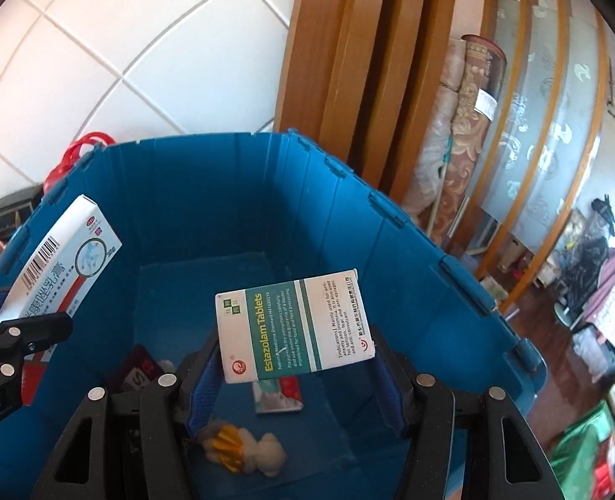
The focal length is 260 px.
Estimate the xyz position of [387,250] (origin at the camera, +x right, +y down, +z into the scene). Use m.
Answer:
(0.083, 0.000, 0.260)

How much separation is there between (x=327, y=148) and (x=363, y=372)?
0.573m

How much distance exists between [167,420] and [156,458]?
1.4cm

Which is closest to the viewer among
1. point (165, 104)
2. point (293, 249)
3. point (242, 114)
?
point (293, 249)

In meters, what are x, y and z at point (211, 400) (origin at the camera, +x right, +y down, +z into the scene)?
(-0.034, 0.054, 0.077)

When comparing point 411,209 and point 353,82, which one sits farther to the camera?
point 411,209

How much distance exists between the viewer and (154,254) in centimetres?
52.1

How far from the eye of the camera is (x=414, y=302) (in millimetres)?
226

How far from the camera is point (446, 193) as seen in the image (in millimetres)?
907

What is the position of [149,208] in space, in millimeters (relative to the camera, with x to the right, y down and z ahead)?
(-325, -90, 462)

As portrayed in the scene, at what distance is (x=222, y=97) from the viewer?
596 mm

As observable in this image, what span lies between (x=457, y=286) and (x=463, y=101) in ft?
3.030

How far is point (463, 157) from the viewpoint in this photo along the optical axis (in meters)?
0.823

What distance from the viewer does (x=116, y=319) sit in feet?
1.090

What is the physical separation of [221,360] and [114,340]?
1.138 feet

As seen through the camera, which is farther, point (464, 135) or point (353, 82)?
point (464, 135)

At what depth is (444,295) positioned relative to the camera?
0.642 ft

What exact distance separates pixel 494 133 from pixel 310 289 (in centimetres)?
121.8

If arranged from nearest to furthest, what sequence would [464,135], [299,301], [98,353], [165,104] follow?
1. [299,301]
2. [98,353]
3. [165,104]
4. [464,135]

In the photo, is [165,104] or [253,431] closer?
[253,431]

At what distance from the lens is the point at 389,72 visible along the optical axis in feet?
1.862

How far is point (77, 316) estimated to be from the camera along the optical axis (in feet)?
0.687

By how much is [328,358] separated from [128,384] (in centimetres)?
30.2
